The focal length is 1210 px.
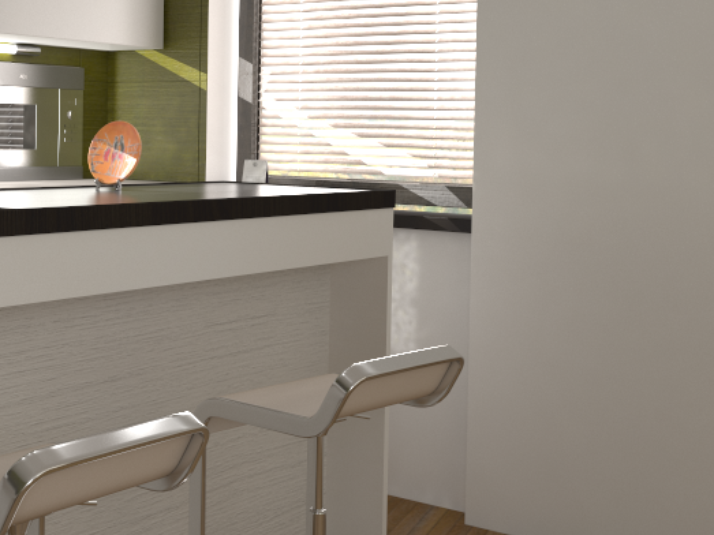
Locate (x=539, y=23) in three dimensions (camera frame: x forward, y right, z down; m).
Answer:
(3.87, 0.58, -0.78)

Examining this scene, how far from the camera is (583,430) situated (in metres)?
3.92

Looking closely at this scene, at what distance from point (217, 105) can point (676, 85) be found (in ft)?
6.31

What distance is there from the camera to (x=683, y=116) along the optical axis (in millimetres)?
3658

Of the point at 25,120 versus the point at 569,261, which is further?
the point at 25,120

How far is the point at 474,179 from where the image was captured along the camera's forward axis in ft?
13.3

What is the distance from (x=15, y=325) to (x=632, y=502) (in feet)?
6.76

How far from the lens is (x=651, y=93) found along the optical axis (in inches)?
146

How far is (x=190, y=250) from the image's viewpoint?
9.38ft

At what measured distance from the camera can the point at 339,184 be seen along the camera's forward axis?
466 centimetres

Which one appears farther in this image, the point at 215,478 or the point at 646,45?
the point at 646,45

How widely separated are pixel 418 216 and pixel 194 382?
1.29m

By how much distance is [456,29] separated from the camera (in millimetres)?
4378

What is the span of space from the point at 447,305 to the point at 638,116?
964mm

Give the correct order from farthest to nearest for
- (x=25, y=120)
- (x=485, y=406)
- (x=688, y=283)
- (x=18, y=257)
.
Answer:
(x=25, y=120) → (x=485, y=406) → (x=688, y=283) → (x=18, y=257)

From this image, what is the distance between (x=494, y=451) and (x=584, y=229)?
0.80 meters

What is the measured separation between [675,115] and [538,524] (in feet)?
4.51

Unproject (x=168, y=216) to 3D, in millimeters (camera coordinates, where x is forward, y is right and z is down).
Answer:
(2776, -435, -118)

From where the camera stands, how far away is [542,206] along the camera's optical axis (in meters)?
3.93

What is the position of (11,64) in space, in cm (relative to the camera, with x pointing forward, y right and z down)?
(460, -135, -79)

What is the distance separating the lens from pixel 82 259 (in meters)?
2.56

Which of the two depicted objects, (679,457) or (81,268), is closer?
(81,268)

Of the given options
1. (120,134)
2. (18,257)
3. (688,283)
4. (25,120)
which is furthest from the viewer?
(25,120)
